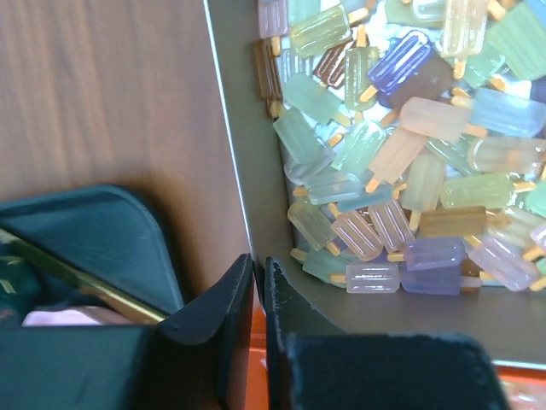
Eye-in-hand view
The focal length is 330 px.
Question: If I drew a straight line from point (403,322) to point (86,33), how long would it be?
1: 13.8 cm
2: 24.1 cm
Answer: 2

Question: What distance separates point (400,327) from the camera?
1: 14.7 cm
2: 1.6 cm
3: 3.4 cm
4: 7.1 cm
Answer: 1

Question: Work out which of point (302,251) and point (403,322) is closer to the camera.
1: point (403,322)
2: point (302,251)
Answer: 1

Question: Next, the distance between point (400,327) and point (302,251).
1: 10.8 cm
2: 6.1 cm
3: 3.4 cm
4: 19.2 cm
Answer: 2

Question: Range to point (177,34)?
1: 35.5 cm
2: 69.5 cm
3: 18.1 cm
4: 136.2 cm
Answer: 3

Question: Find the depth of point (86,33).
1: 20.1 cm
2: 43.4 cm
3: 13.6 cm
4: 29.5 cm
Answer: 1

